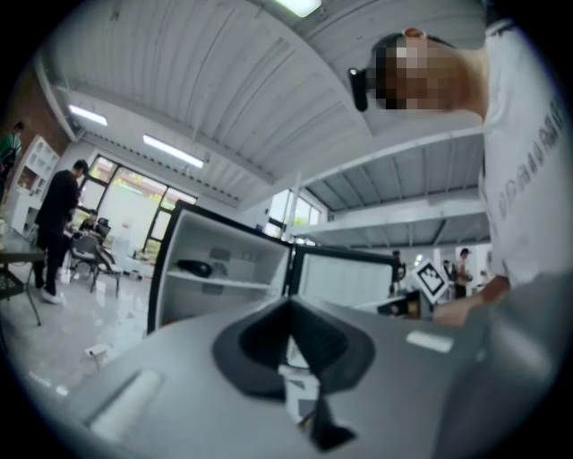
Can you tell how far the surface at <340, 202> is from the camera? 1.269 m
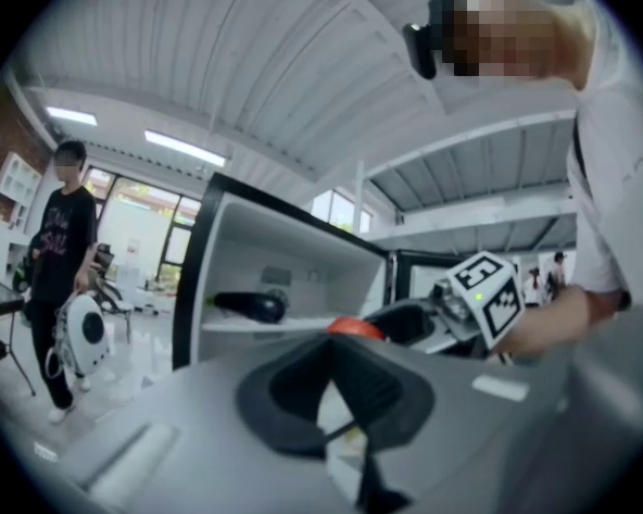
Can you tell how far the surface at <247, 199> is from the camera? 0.195 m
